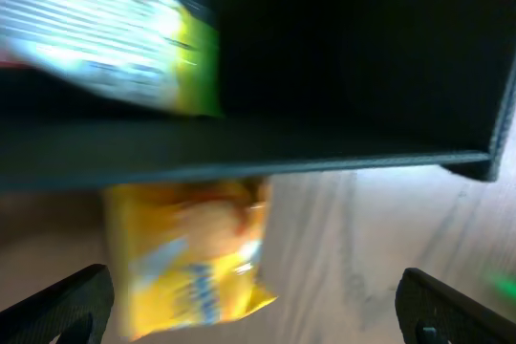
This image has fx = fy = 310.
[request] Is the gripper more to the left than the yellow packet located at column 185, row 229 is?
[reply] No.
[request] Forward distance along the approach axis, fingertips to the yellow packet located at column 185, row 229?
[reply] ~1.4 centimetres.
